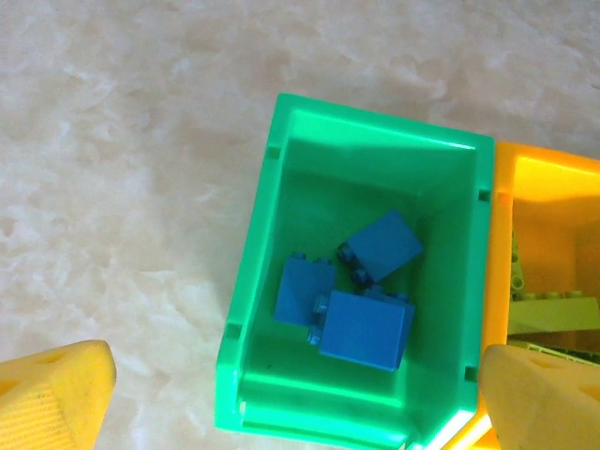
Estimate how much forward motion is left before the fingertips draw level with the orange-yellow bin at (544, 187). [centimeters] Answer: 14 centimeters
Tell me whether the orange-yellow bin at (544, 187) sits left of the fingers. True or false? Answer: false
